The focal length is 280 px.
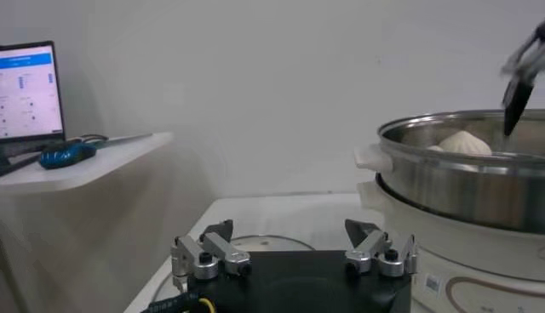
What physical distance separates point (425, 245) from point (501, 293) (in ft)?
0.260

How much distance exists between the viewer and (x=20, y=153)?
59.5cm

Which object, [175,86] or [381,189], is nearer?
[381,189]

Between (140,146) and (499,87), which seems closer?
(140,146)

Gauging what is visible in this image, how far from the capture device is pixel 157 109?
0.752 m

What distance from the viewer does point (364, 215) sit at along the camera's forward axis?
617 millimetres

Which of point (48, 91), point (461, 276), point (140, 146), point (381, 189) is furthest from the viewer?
point (48, 91)

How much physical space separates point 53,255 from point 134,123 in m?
0.579

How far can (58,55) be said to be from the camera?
29.26 inches

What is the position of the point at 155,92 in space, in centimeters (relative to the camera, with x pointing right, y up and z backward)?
(-31.8, 17.8, -74.0)

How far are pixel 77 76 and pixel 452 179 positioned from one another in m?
0.892

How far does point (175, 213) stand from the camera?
83.5cm

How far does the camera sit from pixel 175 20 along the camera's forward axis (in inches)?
26.88

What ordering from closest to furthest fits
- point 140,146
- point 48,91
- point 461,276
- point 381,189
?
point 461,276, point 381,189, point 140,146, point 48,91

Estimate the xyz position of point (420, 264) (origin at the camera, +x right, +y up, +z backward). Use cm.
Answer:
(18.0, -13.0, -34.4)

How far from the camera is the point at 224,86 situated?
71.3cm

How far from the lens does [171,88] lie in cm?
73.2

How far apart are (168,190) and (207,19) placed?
47.7 cm

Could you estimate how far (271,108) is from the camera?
0.715 meters

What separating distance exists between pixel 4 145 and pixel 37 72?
0.208m

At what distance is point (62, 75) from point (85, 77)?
0.068m

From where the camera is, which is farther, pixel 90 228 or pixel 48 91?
pixel 90 228

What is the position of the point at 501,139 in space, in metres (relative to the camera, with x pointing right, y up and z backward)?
(0.368, 0.031, -0.448)
